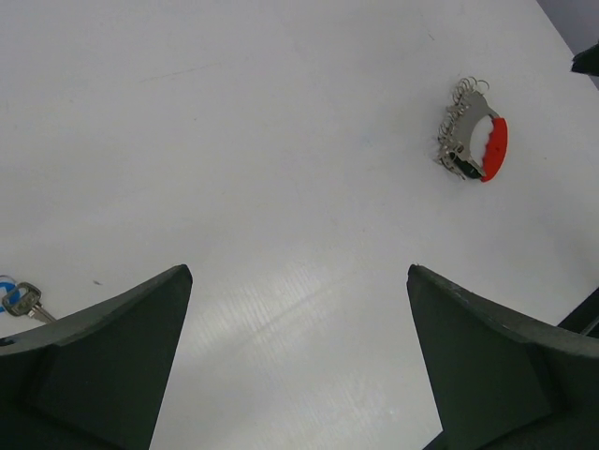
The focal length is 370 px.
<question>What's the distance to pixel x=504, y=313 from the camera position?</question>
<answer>9.4 cm.</answer>
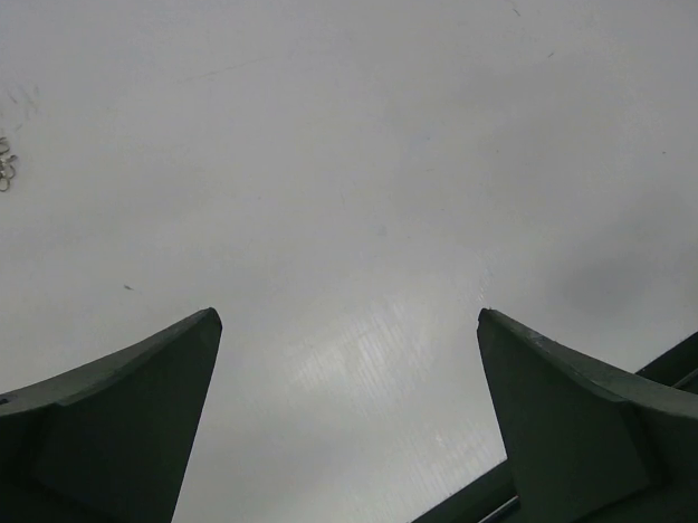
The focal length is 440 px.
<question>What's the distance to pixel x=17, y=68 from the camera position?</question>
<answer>39.7 cm.</answer>
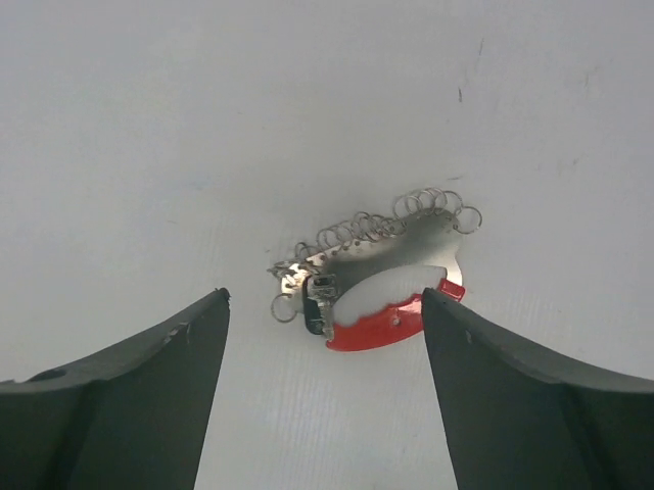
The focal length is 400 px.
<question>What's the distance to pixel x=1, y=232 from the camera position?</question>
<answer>33.3 cm.</answer>
